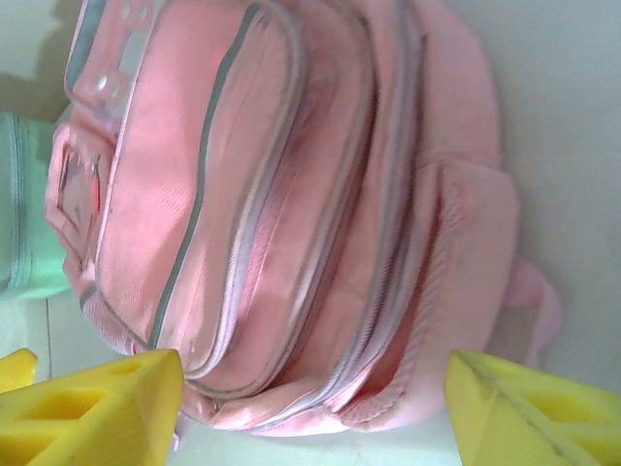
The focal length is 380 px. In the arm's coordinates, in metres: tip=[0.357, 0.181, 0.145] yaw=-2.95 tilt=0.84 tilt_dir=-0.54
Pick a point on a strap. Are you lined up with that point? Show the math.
Strap: at (529, 290)
Going straight down, the gripper lands at: (442, 323)
Error right in the image ≈ 0.024 m
Error up in the image ≈ 0.012 m
Image right, in the arm's axes = (cos(yaw), sin(yaw)) = (cos(-2.95), sin(-2.95)) = (-0.982, -0.190)
Image up, in the arm's axes = (-sin(yaw), cos(yaw)) = (0.190, -0.982)
Move = error right × image right + error up × image up = 0.024 × (-0.982, -0.190) + 0.012 × (0.190, -0.982) = (-0.021, -0.016) m
Goal = tip + move = (0.357, 0.181) + (-0.021, -0.016) = (0.336, 0.165) m
Length of the move = √((-0.021)² + (-0.016)²) = 0.026 m
Lined up (within 0.02 m)? 0.026 ≥ 0.02, so no
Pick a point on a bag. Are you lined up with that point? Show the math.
Bag: at (283, 199)
Going straight down, the gripper lands at: (442, 323)
Error right in the image ≈ -0.070 m
Error up in the image ≈ 0.055 m
Image right, in the arm's axes = (cos(yaw), sin(yaw)) = (cos(-2.95), sin(-2.95)) = (-0.982, -0.190)
Image up, in the arm's axes = (-sin(yaw), cos(yaw)) = (0.190, -0.982)
Move = error right × image right + error up × image up = -0.070 × (-0.982, -0.190) + 0.055 × (0.190, -0.982) = (0.079, -0.041) m
Goal = tip + move = (0.357, 0.181) + (0.079, -0.041) = (0.436, 0.140) m
Length of the move = √(0.079² + (-0.041)²) = 0.089 m
Lined up (within 0.02 m)? 0.089 ≥ 0.02, so no
